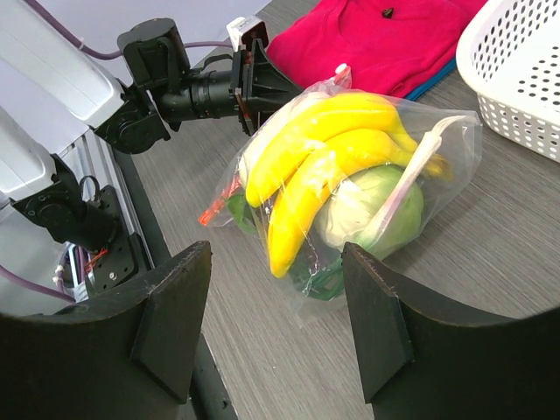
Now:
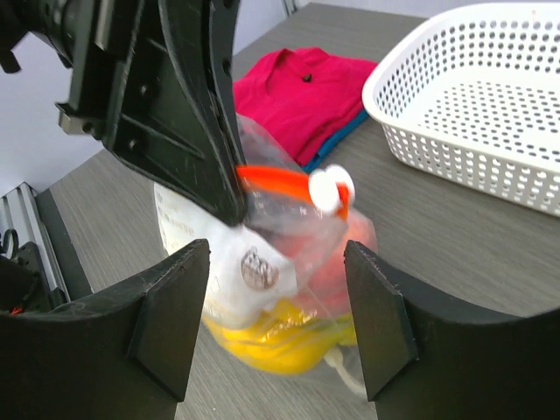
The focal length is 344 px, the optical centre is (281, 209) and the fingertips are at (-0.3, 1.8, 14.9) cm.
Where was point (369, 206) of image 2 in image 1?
[446, 181]
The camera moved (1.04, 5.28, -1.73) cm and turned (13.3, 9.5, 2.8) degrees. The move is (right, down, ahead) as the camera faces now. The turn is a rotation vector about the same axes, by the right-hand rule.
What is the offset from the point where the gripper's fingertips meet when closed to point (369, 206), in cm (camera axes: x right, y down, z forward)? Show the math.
In image 1: (446, 181)
Lens distortion: small
Corrected for the turn = (446, 181) rotated by (-13.3, -9.5, -2.8) degrees = (381, 254)
Parallax in y = 254 - 206 = 48 px
Pixels from centre = 254 - 209 = 45 px
Depth = (focal length * move down - pixels from centre * move ahead) / parallax = (344 * 5.28 - 45 * (-1.73)) / 48 = (1816.32 - (-77.85)) / 48 = 1894.17 / 48 = 39.5 cm
Right of the camera = (x - centre x) * depth / focal length = (369 - 281) * 39.5 / 344 = 10.1 cm
Down from the camera = (y - centre y) * depth / focal length = (206 - 209) * 39.5 / 344 = -0.3 cm
Offset = (right, down, depth) - fingertips = (10.1, -0.3, 39.5) - (-0.3, 1.8, 14.9) = (10.4, -2.1, 24.6) cm
Would closing now pinch that exact spot? no
